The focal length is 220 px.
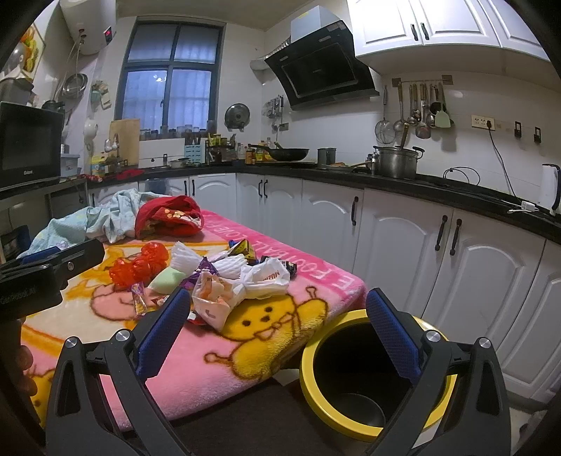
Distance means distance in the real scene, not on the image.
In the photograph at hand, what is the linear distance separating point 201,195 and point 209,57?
70.49 inches

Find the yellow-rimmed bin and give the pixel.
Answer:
[354,428]

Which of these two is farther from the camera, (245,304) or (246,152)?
(246,152)

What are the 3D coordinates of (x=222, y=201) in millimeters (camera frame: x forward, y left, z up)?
(1754, 468, 246)

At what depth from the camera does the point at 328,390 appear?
1.228 feet

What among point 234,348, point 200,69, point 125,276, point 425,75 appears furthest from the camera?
point 200,69

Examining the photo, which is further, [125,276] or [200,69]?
[200,69]

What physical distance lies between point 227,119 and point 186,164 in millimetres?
697

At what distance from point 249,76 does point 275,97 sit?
491 millimetres

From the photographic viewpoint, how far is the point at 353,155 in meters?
1.42

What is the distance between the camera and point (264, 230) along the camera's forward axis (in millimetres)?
1560

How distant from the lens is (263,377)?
0.757 ft

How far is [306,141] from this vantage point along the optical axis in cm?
179.2

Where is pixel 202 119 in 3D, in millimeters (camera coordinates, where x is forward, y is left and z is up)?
(2064, 847, 1231)

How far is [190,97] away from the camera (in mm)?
1924

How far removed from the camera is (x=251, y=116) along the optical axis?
2228 millimetres

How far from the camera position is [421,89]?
2.881 ft

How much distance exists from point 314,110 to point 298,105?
15.1 centimetres
